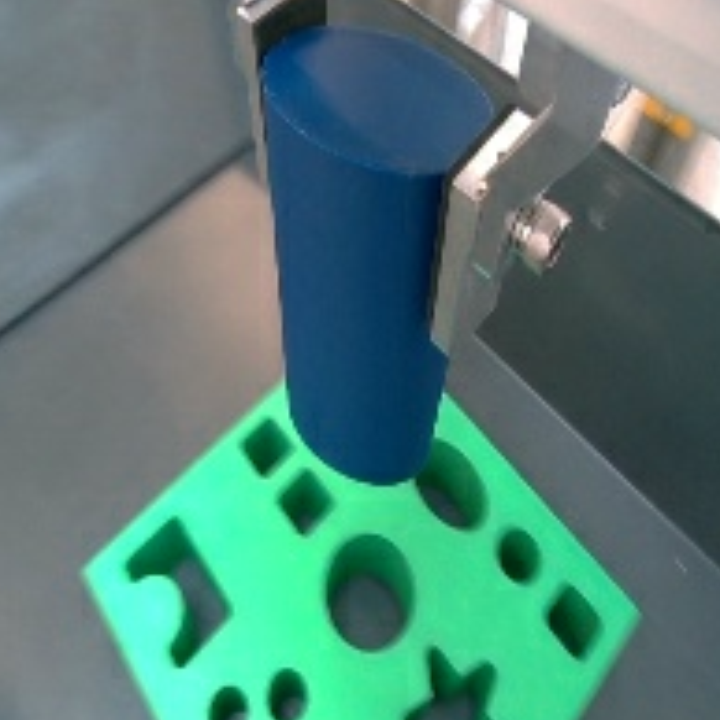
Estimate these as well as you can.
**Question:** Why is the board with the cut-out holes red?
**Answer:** The board isn't red; it is green.

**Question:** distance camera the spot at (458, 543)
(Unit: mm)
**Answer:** 356 millimetres

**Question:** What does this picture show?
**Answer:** A gripper is holding a blue peg with an oval top above a green board that has holes of various shapes cut into it.

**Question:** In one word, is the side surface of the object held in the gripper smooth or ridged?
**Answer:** Smooth

